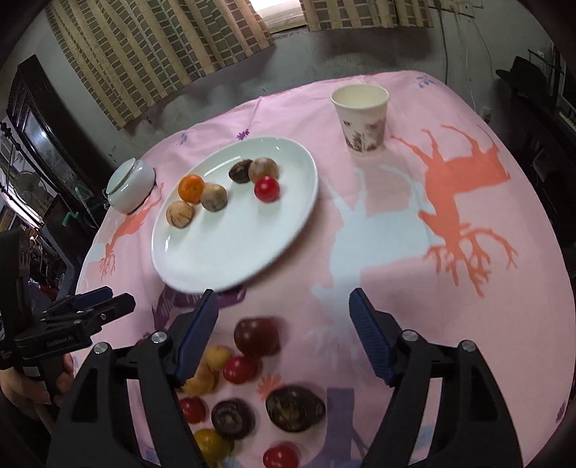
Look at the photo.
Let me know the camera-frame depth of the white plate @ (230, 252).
0.262 meters
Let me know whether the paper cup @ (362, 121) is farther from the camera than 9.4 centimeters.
yes
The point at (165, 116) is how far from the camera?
0.917 meters
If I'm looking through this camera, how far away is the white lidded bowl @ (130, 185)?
0.398 meters
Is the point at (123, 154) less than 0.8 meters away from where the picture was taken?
no
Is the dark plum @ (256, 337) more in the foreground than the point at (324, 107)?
yes
